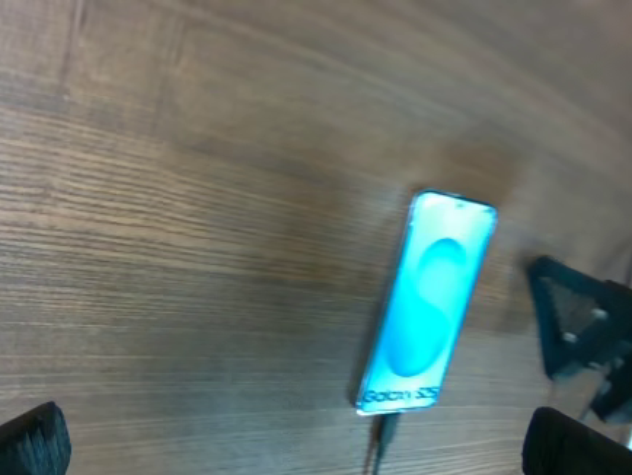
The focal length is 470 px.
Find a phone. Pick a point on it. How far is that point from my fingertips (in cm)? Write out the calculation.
Where the fingertips would meet: pixel (298, 430), depth: about 9.5 cm
Phone: pixel (453, 220), depth: about 28.3 cm
Ahead = object depth - fingertip depth = 28.3 - 9.5 = 18.8 cm
Right of the fingertips: about 9.1 cm
Down from the fingertips: about -5.9 cm
Total distance = sqrt(ahead^2 + right^2 + down^2) = sqrt(18.8^2 + 9.1^2 + (-5.9)^2) = 21.7 cm
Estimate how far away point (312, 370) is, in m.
0.28
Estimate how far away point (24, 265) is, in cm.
18.5
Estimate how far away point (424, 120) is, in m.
0.26
